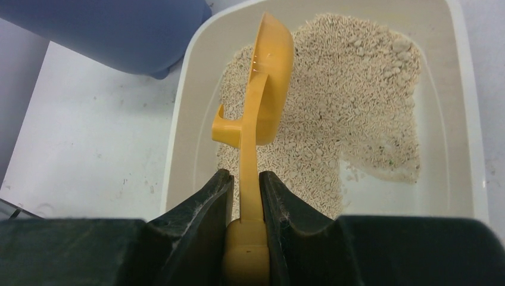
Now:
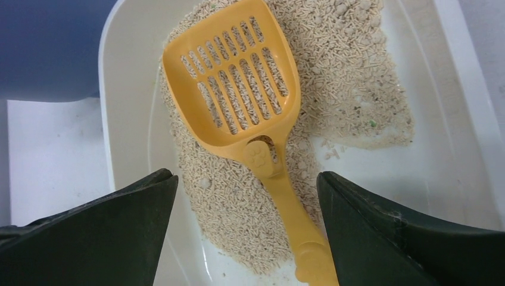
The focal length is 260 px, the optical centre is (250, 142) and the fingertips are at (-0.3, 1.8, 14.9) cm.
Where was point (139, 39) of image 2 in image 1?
[219, 45]
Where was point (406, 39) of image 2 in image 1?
[430, 109]
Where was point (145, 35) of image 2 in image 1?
[225, 44]
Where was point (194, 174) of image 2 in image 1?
[232, 165]
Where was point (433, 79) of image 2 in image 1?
[445, 141]
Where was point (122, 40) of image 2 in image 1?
[208, 43]
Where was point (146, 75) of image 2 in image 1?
[213, 75]
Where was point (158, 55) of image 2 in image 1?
[228, 60]
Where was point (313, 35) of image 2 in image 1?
[362, 86]
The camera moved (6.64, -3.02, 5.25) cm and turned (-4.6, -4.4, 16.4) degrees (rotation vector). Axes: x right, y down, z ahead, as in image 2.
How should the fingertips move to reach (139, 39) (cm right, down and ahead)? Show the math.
In image 1: (219, 45)
Lens distortion: small
Corrected for the turn = (219, 45) rotated by (4.6, 4.4, -16.4) degrees = (209, 32)
Shift in x = 209 - 139 = 70 px
Pixels from centre = 209 - 250 = -41 px
Depth = (focal length · move right - pixels from centre · move ahead) / shift = (260 · 6.64 - (-41) · 5.25) / 70 = (1726.4 - (-215.25)) / 70 = 1941.65 / 70 = 27.7 cm
Right of the camera ≈ -12.0 cm
Down from the camera ≈ -11.2 cm
Offset = (right, down, depth) - fingertips = (-12.0, -11.2, 27.7) - (-0.3, 1.8, 14.9) = (-11.7, -13.0, 12.8) cm
Is that point where the fingertips would close? no
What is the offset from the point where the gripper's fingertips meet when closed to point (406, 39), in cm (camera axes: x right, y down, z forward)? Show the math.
In image 1: (430, 109)
Lens distortion: small
Corrected for the turn = (430, 109) rotated by (4.6, 4.4, -16.4) degrees = (444, 28)
Shift in x = 444 - 406 = 38 px
Pixels from centre = 444 - 250 = 194 px
Depth = (focal length · move right - pixels from centre · move ahead) / shift = (260 · 6.64 - 194 · 5.25) / 38 = (1726.4 - 1018.5) / 38 = 707.9 / 38 = 18.6 cm
Right of the camera ≈ 11.3 cm
Down from the camera ≈ -7.6 cm
Offset = (right, down, depth) - fingertips = (11.3, -7.6, 18.6) - (-0.3, 1.8, 14.9) = (11.6, -9.4, 3.7) cm
Is that point where the fingertips would close? no
